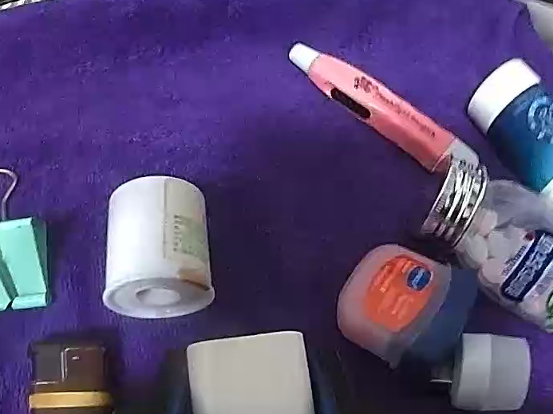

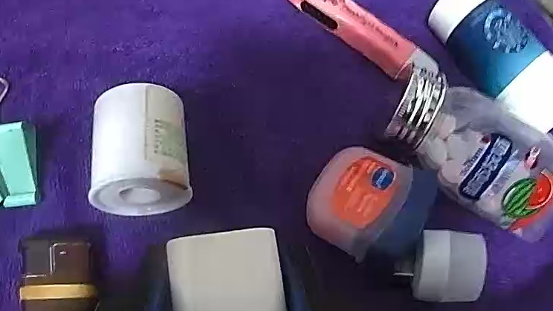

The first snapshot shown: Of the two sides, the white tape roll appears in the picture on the left.
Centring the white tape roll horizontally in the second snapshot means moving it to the right.
